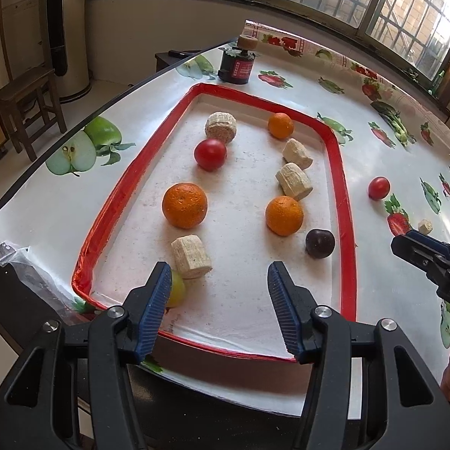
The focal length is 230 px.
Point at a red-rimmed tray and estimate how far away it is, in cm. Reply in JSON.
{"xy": [229, 328], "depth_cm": 15.4}
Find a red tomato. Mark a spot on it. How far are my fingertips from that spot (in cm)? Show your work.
Where the fingertips would meet: at (218, 267), depth: about 13.1 cm
Red tomato: at (210, 152), depth: about 22.0 cm
Forward = object depth - fingertip depth = 22.0 - 13.1 = 8.9 cm
Right of the fingertips: about -0.7 cm
Down from the fingertips: about -8.7 cm
Straight-line distance = sqrt(forward^2 + right^2 + down^2) = sqrt(8.9^2 + (-0.7)^2 + (-8.7)^2) = 12.5 cm
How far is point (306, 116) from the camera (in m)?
0.299
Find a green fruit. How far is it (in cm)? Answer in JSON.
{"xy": [101, 130], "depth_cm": 22.8}
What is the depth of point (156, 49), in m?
1.373
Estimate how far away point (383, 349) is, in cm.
5.1
